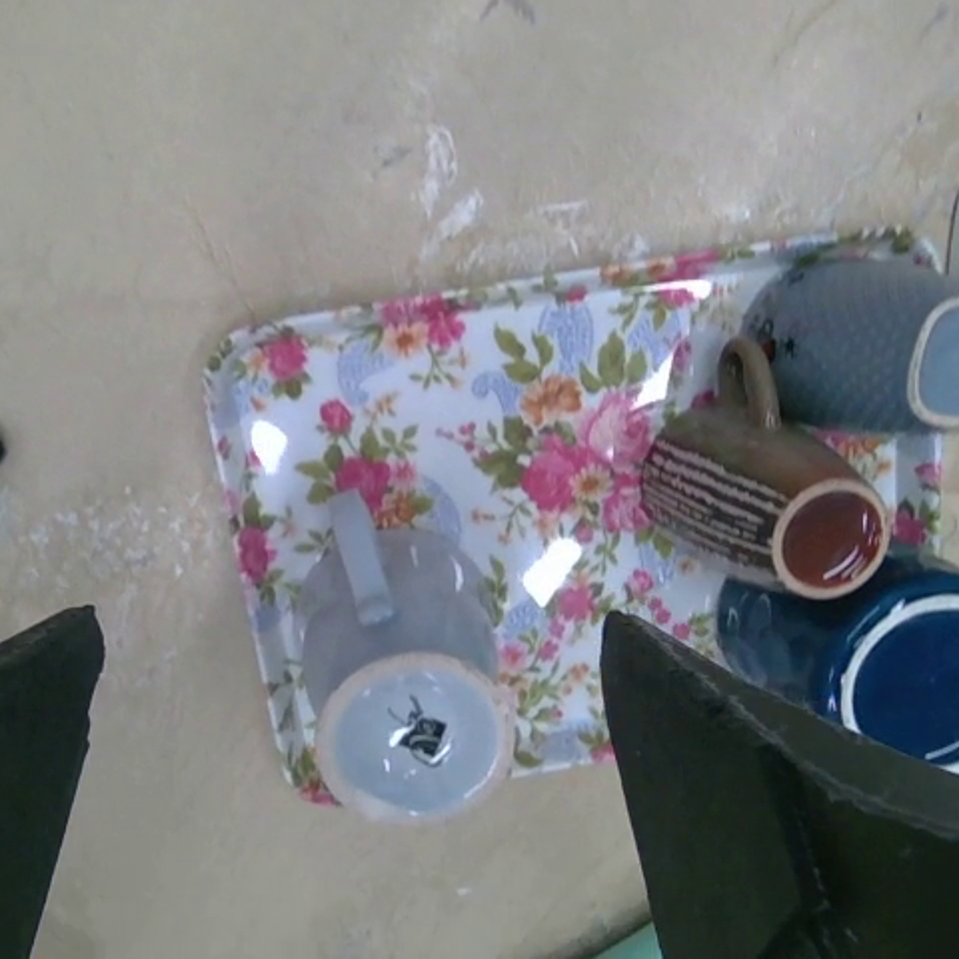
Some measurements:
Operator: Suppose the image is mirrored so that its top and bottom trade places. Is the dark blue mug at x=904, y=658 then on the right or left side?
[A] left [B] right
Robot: B
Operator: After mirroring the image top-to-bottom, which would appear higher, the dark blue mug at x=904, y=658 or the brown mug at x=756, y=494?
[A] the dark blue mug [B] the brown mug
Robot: A
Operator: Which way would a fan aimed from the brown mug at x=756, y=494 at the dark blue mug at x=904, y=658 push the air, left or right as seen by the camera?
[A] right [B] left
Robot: A
